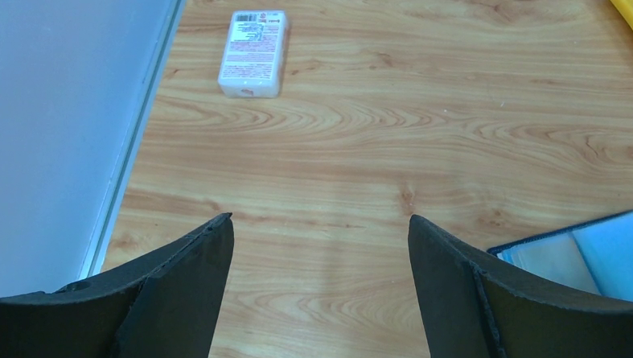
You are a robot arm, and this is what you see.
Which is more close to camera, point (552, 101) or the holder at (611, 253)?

the holder at (611, 253)

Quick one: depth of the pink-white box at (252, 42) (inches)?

roughly 16.7 inches

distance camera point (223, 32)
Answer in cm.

roughly 47.0 centimetres

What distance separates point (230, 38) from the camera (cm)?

roughly 42.9 centimetres

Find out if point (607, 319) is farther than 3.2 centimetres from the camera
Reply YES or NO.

YES

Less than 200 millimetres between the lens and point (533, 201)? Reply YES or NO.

NO

